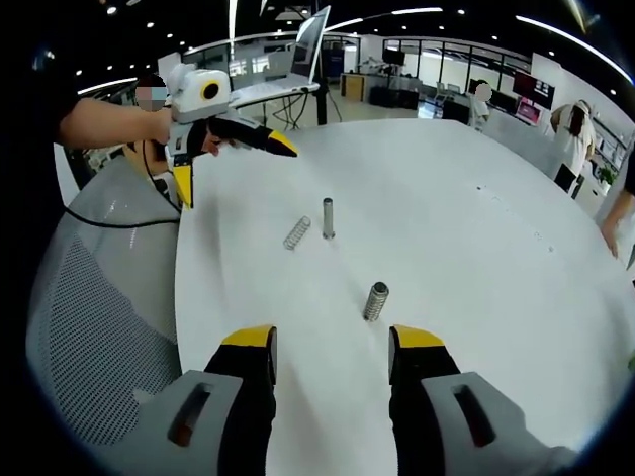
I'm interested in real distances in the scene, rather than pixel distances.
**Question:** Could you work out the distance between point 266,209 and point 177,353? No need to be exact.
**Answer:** Estimated: 254 millimetres.

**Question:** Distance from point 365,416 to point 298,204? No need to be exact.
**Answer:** It comes to 302 millimetres.

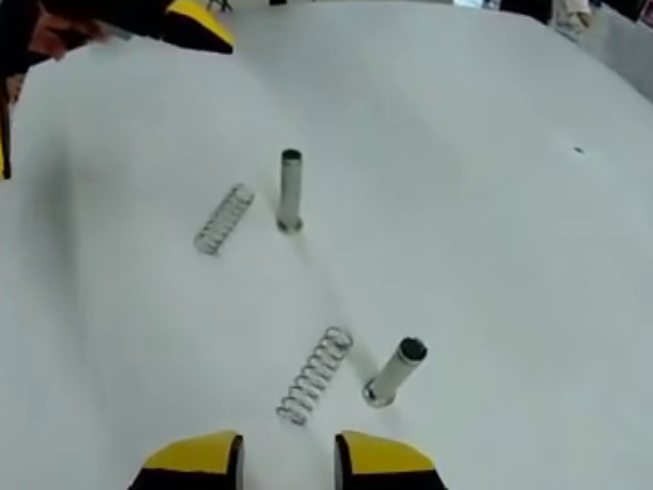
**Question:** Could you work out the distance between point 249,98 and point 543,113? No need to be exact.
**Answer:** Estimated: 370 millimetres.

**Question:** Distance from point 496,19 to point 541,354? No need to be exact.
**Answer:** It comes to 862 millimetres.

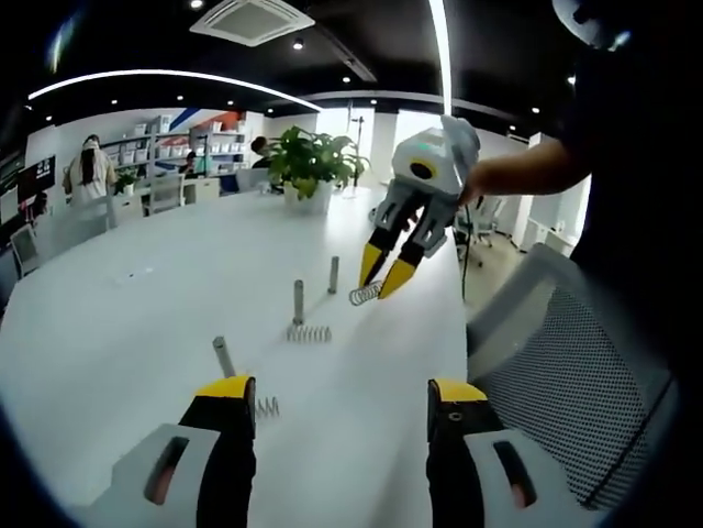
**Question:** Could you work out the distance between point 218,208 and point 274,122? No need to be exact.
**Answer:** Estimated: 6610 millimetres.

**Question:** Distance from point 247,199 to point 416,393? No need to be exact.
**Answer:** It comes to 1158 millimetres.

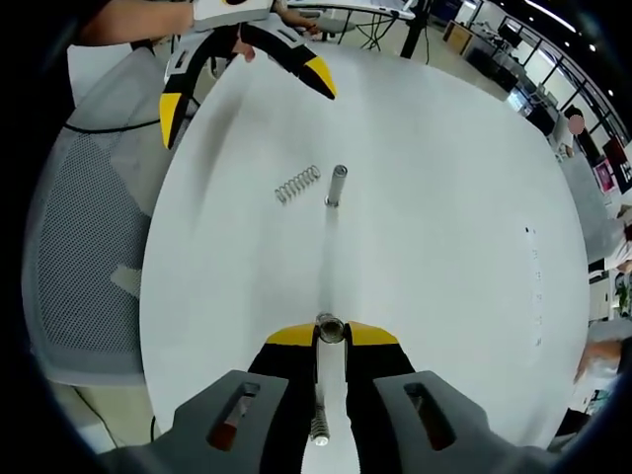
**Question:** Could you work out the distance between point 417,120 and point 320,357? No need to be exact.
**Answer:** Estimated: 361 millimetres.

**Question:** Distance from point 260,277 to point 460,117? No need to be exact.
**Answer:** It comes to 471 millimetres.

